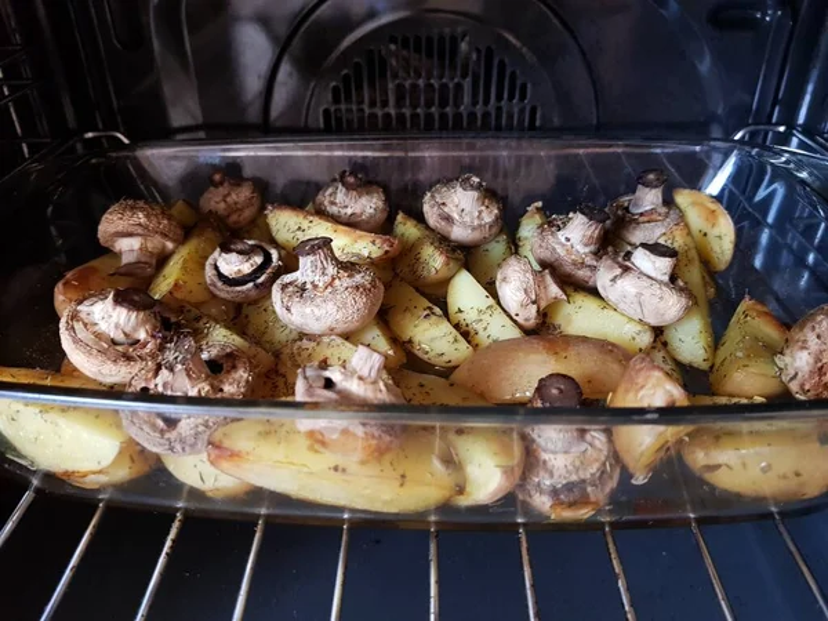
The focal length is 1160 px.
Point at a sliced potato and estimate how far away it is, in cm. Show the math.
Location: (337, 476)
Edge pixels: (207, 451), (461, 485)
Size in the image = √((461 − 207)² + (485 − 451)²) = 256 px
Actual size ≈ 9.0 cm
Distance from the camera = focal length × actual size / size in the image = 1160 × 9.0 / 256 = 40.8 cm
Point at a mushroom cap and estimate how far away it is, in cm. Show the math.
Location: (112, 334)
Edge pixels: (62, 347), (160, 320)
Size in the image = √((160 − 62)² + (347 − 320)²) = 102 px
Actual size ≈ 4.0 cm
Distance from the camera = focal length × actual size / size in the image = 1160 × 4.0 / 102 = 45.5 cm
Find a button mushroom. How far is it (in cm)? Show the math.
Location: (566, 458)
Edge pixels: (554, 374), (574, 519)
Size in the image = √((574 − 554)² + (519 − 374)²) = 146 px
Actual size ≈ 5.2 cm
Distance from the camera = focal length × actual size / size in the image = 1160 × 5.2 / 146 = 41.3 cm
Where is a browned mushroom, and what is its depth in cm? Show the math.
Location: (186, 381)
Edge pixels: (141, 445), (229, 345)
Size in the image = √((229 − 141)² + (445 − 345)²) = 133 px
Actual size ≈ 4.9 cm
Distance from the camera = focal length × actual size / size in the image = 1160 × 4.9 / 133 = 42.7 cm
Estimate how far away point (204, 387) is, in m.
0.426
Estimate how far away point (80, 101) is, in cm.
55.7
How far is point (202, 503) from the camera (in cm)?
44.5
